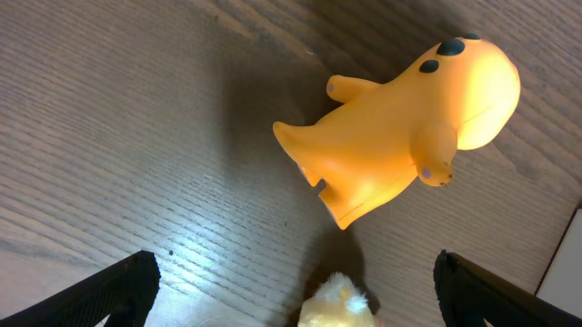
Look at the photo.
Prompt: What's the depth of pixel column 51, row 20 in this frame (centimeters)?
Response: Roughly 18.2 centimetres

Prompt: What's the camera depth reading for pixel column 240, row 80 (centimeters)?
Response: Roughly 19.9 centimetres

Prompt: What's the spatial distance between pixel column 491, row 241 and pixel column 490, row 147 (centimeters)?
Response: Roughly 7.4 centimetres

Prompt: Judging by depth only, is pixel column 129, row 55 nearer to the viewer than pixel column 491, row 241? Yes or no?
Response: Yes

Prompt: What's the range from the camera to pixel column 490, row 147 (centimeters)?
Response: Roughly 22.5 centimetres

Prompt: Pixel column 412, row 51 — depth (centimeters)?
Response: Roughly 21.2 centimetres

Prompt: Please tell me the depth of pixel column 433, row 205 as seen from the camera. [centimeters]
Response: Roughly 22.3 centimetres

